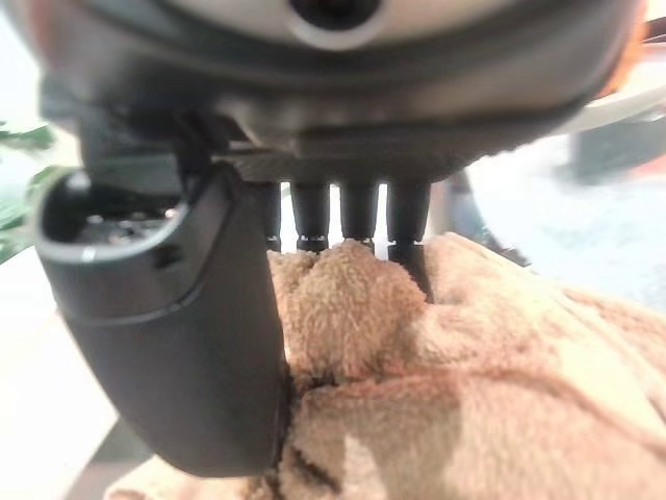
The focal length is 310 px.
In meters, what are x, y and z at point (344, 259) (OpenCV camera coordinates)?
(0.003, 0.000, 0.078)

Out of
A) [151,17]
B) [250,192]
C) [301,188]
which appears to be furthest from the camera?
[301,188]

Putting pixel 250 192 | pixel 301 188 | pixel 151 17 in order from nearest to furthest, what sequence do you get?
pixel 151 17, pixel 250 192, pixel 301 188

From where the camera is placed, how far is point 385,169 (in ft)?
0.241

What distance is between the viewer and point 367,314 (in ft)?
0.238

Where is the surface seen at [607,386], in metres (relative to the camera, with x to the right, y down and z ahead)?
(0.055, 0.026, 0.063)

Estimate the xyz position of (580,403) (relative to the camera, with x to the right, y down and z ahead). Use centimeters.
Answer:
(4.9, 2.8, 6.2)

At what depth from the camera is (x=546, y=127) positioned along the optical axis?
0.175ft

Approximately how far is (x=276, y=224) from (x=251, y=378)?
0.066 metres

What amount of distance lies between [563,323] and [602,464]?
0.092 ft

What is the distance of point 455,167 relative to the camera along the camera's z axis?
7.1 cm

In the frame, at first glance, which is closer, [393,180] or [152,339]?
[152,339]

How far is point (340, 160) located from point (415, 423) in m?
0.059

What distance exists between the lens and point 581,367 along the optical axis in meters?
0.066

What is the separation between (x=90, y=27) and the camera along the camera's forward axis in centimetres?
3.9

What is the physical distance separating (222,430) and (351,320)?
36 mm

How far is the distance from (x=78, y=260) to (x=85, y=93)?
2.5 cm

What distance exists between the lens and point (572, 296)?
8.1 centimetres

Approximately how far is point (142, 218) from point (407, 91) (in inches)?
1.82

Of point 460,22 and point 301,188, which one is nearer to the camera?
point 460,22

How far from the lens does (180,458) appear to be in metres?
0.070

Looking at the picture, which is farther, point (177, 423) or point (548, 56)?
point (177, 423)

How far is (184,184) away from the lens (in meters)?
0.050
